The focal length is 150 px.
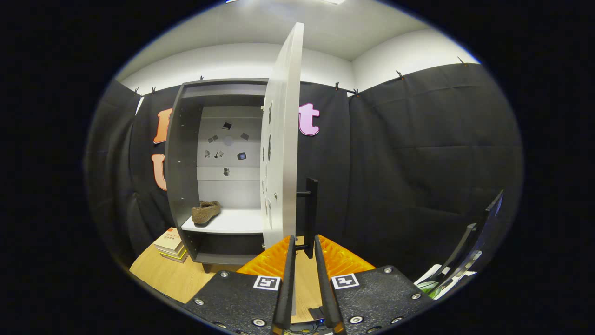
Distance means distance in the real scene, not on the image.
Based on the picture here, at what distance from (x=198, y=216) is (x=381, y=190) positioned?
3.392 feet

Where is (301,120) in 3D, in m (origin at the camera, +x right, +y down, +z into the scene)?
(0.004, -0.448, 1.068)

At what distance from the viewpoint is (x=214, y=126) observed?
672mm

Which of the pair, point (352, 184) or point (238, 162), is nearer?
point (238, 162)

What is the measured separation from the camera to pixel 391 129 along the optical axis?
0.845 meters

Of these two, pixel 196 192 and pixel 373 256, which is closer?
pixel 196 192

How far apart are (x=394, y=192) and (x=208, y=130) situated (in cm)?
115.3

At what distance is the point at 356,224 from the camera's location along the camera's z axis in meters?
1.125

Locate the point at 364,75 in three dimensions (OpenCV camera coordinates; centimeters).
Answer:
(61.4, -109.8, 109.7)

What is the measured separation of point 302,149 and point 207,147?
25.69 inches

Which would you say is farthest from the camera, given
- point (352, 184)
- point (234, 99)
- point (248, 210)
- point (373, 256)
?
point (352, 184)

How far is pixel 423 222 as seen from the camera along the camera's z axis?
605 millimetres

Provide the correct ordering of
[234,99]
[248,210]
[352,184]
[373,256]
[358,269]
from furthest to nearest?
[352,184] → [373,256] → [248,210] → [234,99] → [358,269]

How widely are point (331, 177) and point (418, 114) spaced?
83.1 cm

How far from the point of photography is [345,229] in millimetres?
1244

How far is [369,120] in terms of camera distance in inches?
40.38

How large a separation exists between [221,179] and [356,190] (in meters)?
0.972

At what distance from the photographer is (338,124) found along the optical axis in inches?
46.11

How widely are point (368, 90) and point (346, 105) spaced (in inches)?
10.71

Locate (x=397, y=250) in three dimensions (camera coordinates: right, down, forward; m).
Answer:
(0.624, 0.575, 0.724)

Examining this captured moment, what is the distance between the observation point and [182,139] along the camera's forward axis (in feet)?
1.501

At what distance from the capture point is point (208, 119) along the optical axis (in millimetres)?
650

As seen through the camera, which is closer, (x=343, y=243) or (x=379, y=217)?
(x=379, y=217)
